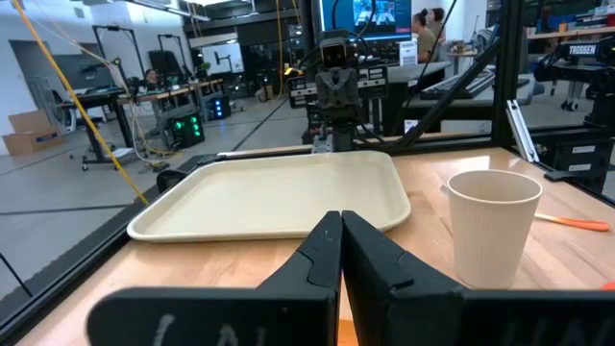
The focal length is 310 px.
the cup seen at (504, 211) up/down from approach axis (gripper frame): down 0.07 m
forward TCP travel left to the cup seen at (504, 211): 0.15 m
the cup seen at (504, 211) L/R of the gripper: right
